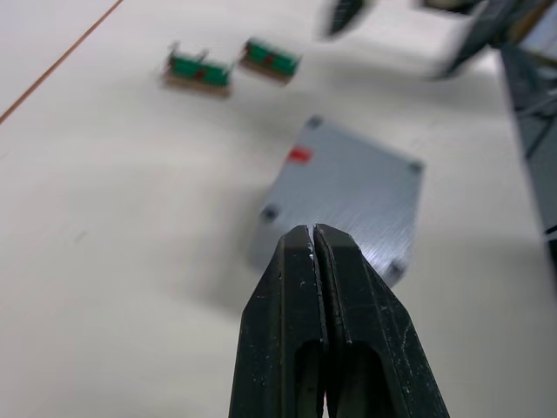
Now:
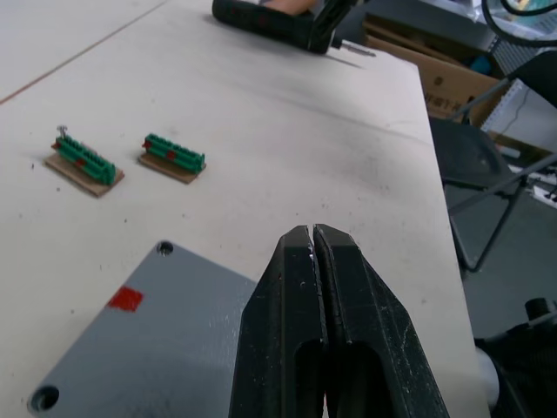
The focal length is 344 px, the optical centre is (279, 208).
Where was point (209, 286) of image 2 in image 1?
[353, 149]
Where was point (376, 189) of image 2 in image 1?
[444, 93]
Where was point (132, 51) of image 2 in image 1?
out of view
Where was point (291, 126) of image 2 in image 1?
[360, 38]
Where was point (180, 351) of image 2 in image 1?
[346, 189]
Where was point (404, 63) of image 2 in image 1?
out of view
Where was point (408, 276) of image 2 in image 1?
[479, 164]
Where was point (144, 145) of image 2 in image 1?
[244, 56]
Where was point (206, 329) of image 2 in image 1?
[360, 177]
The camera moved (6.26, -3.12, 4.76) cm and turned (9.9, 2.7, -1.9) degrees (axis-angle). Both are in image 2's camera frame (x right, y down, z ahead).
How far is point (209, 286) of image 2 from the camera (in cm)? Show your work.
Match in image 1: (353, 149)
Lens distortion: small
Without the rotation = (353, 149) rotated by (-9.9, -2.7, 1.9) degrees = (336, 211)
Disparity in x = 336 − 209 = 127 px
Pixels from centre = 336 − 279 = 57 px
Depth = (focal length × move right − pixels from centre × move ahead) / disparity = (344 × 6.26 − 57 × 4.76) / 127 = (2153.44 − 271.32) / 127 = 1882.12 / 127 = 14.8 cm
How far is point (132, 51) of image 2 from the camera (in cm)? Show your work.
Match in image 1: out of view, so can't triangulate
Estimated depth ≈ 37.3 cm
